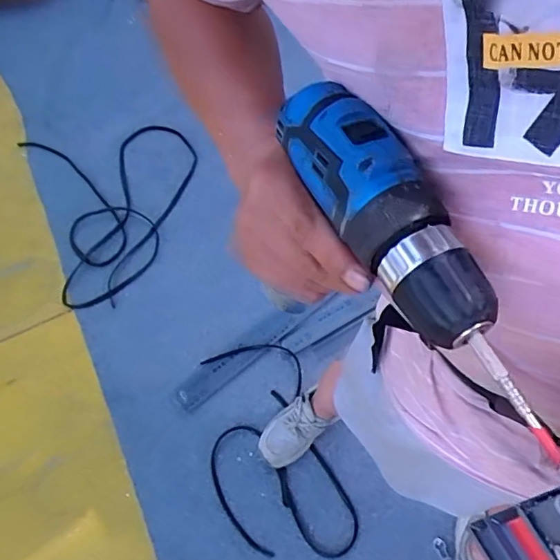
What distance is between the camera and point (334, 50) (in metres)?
0.257

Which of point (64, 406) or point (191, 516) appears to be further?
point (64, 406)

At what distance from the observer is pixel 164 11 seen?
40.4 cm

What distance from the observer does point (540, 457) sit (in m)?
0.332

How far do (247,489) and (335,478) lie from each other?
0.681 feet

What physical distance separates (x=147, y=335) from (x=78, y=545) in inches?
20.39

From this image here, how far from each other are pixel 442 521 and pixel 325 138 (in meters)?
1.103

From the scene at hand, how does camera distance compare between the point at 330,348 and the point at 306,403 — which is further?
the point at 330,348

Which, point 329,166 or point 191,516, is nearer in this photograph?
point 329,166

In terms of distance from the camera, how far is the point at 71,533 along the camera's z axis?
3.666 ft

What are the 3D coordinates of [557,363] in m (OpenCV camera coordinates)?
(0.137, 0.041, 0.248)

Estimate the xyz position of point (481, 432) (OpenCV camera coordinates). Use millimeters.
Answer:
(142, 107, 355)

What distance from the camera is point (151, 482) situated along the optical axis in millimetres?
1173

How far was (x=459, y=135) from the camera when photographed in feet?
0.725

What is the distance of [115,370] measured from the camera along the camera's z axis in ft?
4.401

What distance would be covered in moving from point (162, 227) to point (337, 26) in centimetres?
146.8

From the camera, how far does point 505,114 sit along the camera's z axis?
0.206 meters

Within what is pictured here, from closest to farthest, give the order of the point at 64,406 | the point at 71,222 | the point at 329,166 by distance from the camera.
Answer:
1. the point at 329,166
2. the point at 64,406
3. the point at 71,222

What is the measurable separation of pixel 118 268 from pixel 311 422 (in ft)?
2.385

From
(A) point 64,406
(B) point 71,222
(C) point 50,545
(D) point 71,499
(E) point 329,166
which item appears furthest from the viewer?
(B) point 71,222

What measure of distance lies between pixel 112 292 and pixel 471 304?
1.362 m

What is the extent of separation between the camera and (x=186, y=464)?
3.924ft

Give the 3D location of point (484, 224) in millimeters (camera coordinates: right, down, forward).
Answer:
(100, -27, 248)
